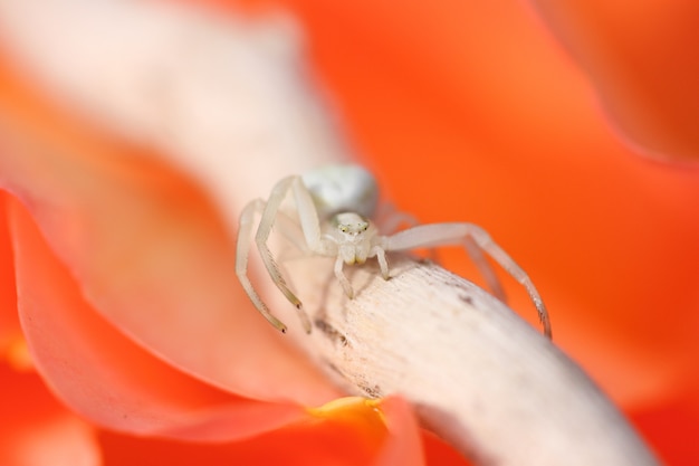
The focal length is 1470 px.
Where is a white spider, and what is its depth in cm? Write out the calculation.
Pixel: (352, 235)
Endpoints: (240, 217), (530, 279)
Size in pixels = √((530 − 240)² + (279 − 217)²) = 297 px
Actual size ≈ 1.7 cm
Distance from the camera = focal length × actual size / size in pixels = 1470 × 1.7 / 297 = 8.4 cm
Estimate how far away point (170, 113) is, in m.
0.107
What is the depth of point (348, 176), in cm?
8.4
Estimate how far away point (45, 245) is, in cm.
8.5
